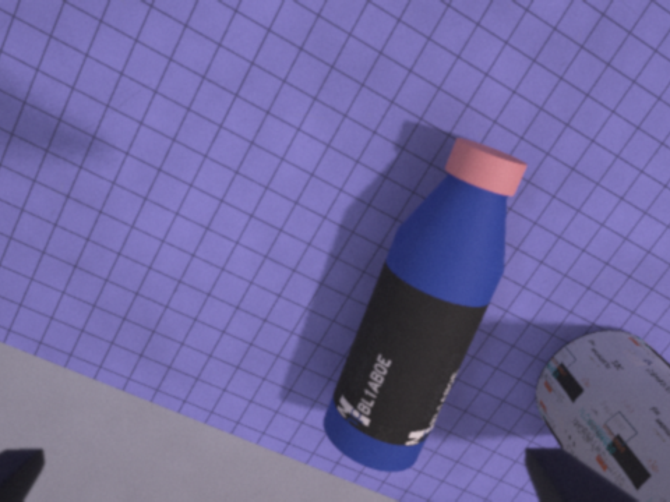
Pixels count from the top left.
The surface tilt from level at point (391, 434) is 2 deg.
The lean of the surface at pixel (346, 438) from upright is 46 deg.
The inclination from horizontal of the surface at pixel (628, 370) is 90 deg.
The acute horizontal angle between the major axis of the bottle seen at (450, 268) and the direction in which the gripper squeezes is 71 deg.
